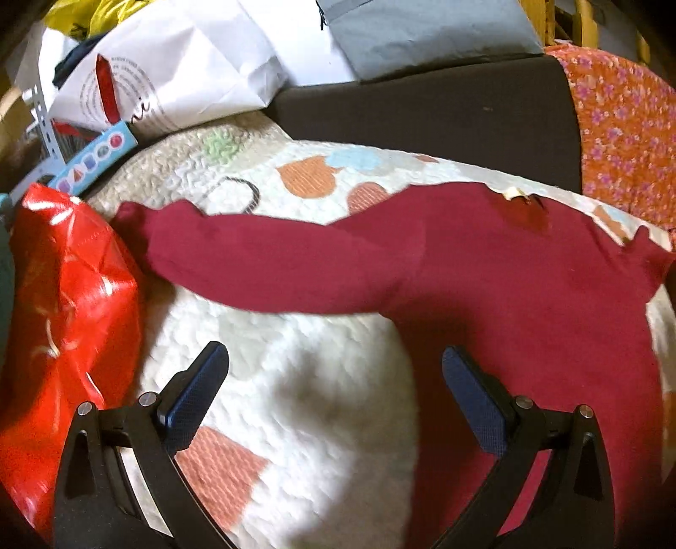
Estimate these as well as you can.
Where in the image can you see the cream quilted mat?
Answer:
(320,380)
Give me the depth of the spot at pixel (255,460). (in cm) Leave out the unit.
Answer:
14.6
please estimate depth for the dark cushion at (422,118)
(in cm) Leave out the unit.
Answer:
36.6
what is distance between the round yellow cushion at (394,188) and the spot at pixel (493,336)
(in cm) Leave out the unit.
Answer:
round yellow cushion not found
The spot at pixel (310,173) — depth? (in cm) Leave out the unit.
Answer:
34.5
